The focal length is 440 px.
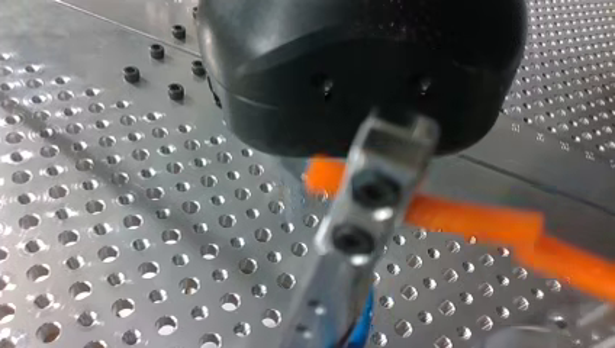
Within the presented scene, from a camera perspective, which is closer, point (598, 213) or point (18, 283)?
point (18, 283)

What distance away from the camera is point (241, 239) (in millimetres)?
224

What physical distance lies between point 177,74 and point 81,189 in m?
0.108

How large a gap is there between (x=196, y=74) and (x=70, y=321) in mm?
176

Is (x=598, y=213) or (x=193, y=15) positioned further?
(x=193, y=15)

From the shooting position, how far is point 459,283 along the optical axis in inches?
9.26

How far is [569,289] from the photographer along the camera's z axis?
0.814 ft

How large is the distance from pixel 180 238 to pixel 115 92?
0.115 metres

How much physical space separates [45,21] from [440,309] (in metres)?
0.312

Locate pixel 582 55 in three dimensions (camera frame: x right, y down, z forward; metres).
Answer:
(0.274, -0.129, 0.447)

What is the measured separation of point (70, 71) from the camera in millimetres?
275

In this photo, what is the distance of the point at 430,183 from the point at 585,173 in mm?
130

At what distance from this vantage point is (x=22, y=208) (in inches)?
8.27

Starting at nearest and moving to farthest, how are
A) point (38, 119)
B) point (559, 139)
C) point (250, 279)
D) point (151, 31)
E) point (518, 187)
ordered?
point (250, 279) < point (38, 119) < point (518, 187) < point (151, 31) < point (559, 139)

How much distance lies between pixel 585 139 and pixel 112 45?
359mm

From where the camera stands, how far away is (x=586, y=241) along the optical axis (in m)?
0.276

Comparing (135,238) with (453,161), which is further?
(453,161)

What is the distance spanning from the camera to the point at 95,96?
26.6cm

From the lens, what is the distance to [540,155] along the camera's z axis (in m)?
0.324

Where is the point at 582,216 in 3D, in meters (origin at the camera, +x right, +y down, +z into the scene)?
(0.178, 0.022, 0.290)

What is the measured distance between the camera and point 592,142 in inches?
13.73

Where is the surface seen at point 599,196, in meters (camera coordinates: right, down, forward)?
(0.201, 0.009, 0.308)

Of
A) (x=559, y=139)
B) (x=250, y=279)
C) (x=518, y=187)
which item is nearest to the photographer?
(x=250, y=279)
